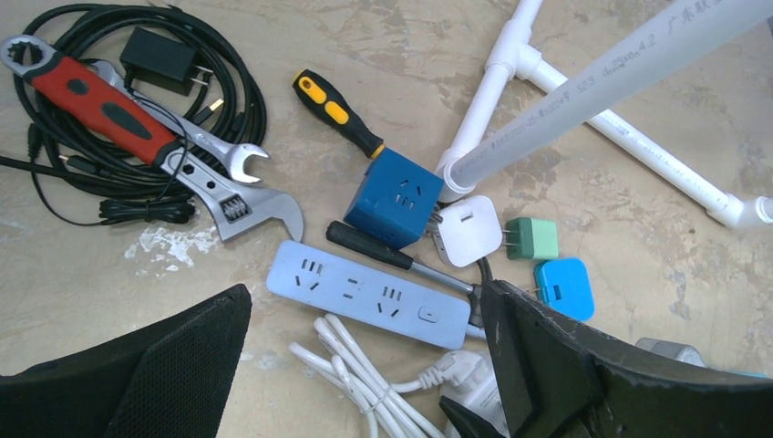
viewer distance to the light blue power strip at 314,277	310 millimeters
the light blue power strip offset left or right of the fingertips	53 millimeters left
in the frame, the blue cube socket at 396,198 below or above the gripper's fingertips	Above
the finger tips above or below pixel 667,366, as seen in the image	Above
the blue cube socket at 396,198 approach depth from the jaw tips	141 millimeters
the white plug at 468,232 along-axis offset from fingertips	156 millimeters
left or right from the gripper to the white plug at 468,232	Right
